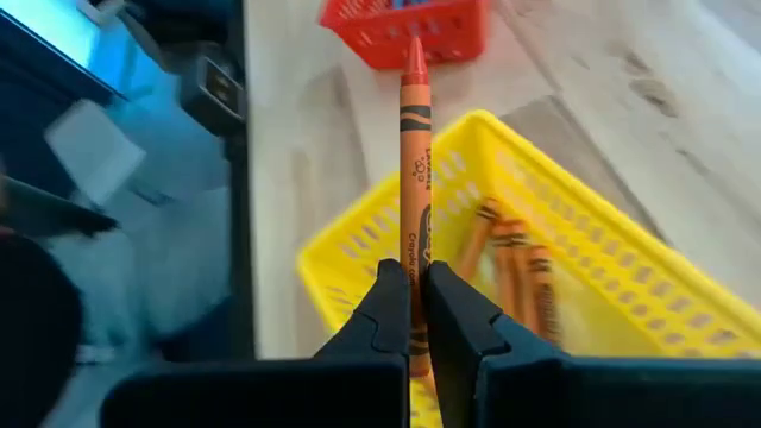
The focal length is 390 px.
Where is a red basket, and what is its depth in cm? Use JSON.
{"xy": [376, 27], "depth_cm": 25.4}
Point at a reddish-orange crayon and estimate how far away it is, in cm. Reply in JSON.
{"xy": [416, 89], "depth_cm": 9.5}
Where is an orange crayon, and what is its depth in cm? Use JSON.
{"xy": [488, 213], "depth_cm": 20.4}
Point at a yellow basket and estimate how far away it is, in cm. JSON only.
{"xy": [643, 307], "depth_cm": 15.1}
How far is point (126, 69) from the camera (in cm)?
236.8
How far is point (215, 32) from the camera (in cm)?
113.7
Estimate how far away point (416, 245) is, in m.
0.099
